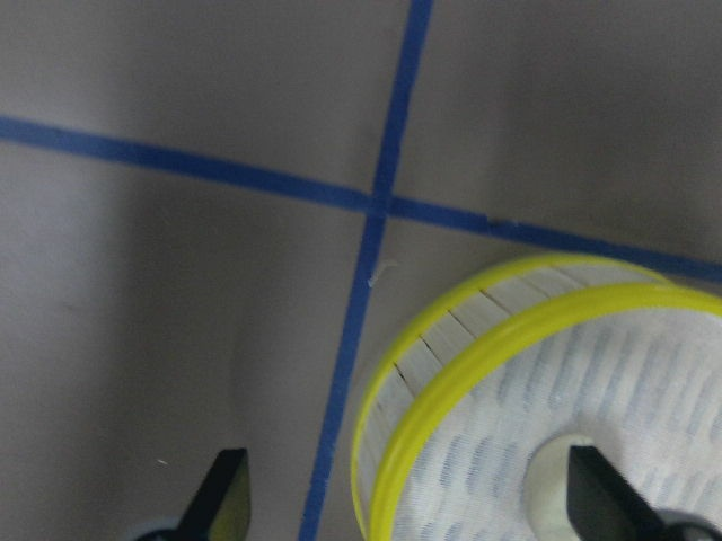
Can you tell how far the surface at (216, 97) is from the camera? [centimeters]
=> Depth: 22.6 cm.
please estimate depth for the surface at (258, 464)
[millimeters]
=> The depth is 272 mm.
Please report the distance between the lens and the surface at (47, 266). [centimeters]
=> 23.3 cm from the camera.
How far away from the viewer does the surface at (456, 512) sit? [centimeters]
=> Its depth is about 25.6 cm.
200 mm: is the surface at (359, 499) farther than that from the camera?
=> yep
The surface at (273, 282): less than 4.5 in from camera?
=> nope
